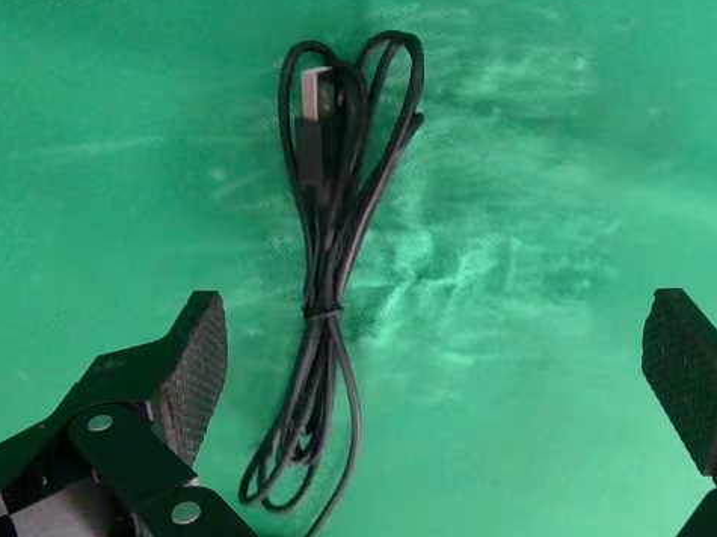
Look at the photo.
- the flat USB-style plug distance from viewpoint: 7.2 inches
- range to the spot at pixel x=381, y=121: 7.6 inches
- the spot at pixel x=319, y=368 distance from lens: 8.3 inches
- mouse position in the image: can't see any mouse
